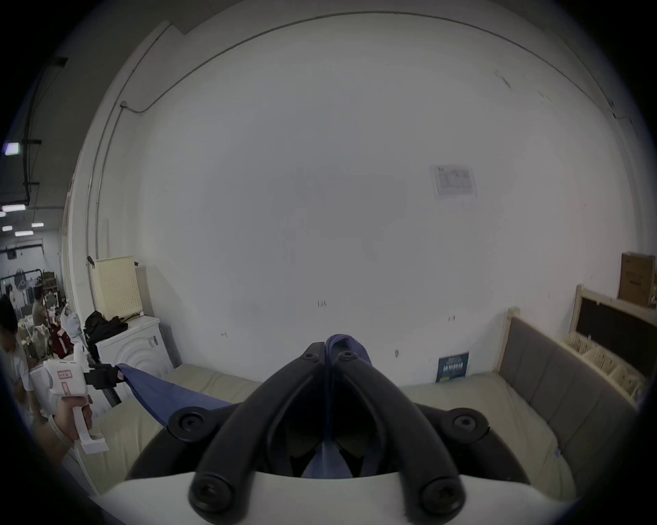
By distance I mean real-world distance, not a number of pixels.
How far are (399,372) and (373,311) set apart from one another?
36.6cm

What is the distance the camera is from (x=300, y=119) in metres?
0.821

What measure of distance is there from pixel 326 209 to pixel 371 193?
0.691 ft

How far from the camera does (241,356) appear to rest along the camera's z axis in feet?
3.349

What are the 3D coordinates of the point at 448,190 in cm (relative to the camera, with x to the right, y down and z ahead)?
(52.7, -31.8, 71.5)

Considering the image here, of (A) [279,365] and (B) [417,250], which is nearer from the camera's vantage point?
(B) [417,250]

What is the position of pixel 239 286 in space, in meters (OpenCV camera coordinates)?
(-0.480, 0.126, 0.971)

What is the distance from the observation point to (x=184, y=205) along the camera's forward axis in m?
1.022

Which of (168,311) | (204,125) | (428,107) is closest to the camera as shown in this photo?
(428,107)

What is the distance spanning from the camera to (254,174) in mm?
902

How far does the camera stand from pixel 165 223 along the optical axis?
1.084 metres

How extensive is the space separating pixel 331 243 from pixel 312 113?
69.1 centimetres

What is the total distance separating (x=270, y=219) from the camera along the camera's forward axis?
90.0cm

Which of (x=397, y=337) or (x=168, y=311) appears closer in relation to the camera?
(x=397, y=337)

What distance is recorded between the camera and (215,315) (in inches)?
40.69

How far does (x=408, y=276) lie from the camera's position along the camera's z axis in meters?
0.789

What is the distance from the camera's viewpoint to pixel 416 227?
762 mm

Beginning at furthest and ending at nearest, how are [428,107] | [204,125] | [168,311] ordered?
[168,311] → [204,125] → [428,107]

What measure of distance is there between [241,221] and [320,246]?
44.8 cm

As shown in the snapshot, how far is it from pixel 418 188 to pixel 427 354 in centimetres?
77.6

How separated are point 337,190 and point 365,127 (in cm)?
34.9

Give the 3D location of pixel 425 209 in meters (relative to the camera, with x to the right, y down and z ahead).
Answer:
(0.415, -0.230, 0.746)

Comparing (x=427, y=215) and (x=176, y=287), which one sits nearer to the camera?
(x=427, y=215)
